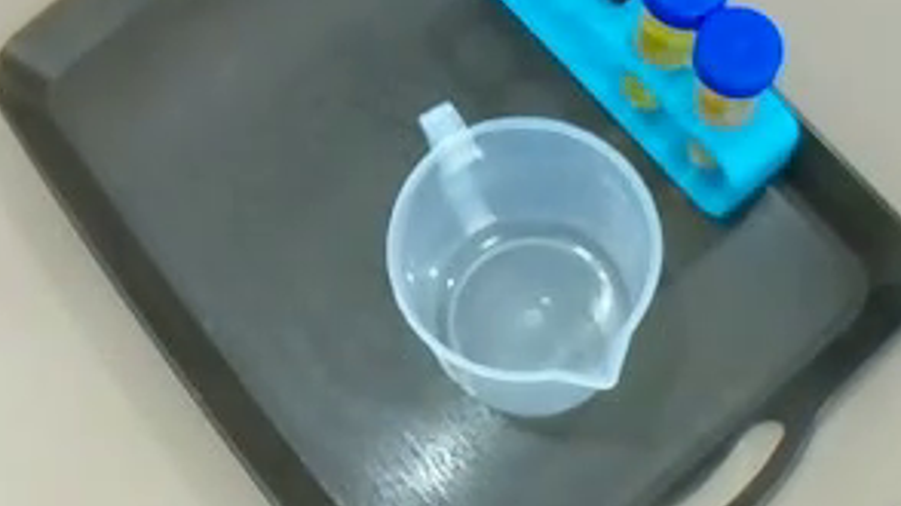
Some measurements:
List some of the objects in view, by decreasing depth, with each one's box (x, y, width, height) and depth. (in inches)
1. clear plastic pitcher: [386, 104, 276, 313], 19.5 in
2. blue-capped vial: [693, 6, 92, 123], 15.9 in

